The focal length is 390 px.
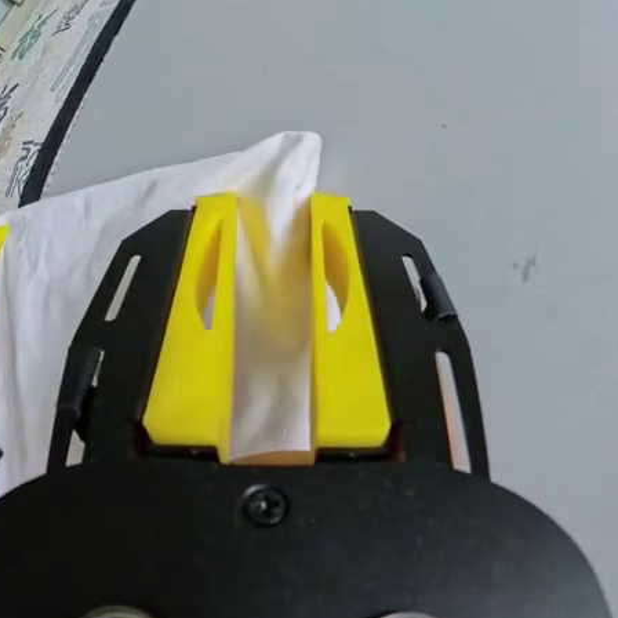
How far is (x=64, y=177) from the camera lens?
388 millimetres

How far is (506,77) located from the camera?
0.229 meters

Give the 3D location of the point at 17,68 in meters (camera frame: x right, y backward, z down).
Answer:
(-0.650, -0.583, -0.497)

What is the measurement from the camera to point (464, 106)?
23.8cm

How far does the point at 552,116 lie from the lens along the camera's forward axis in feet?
0.708

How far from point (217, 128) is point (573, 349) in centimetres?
31.7

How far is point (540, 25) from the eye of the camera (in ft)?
0.726

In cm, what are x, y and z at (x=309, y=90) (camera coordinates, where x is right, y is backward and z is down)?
(0.4, -28.3, -17.7)

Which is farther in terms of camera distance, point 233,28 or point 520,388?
point 233,28

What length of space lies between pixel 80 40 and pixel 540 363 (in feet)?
2.510

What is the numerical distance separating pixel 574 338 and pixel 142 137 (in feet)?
1.323

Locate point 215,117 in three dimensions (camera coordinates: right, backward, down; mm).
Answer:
(-83, -312, -170)

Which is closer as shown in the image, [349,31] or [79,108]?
[349,31]

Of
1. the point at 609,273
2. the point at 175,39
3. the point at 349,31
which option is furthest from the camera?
the point at 175,39

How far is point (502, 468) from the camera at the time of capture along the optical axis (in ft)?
0.664

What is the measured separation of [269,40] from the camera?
1.008 ft

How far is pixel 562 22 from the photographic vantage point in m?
0.215

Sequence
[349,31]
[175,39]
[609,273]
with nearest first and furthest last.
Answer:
[609,273] < [349,31] < [175,39]

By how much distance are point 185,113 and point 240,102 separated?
0.064 metres

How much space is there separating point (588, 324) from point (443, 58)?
0.214 metres

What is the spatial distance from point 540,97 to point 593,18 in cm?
10.3

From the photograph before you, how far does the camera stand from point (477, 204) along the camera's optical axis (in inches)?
8.99

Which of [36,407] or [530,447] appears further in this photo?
[36,407]
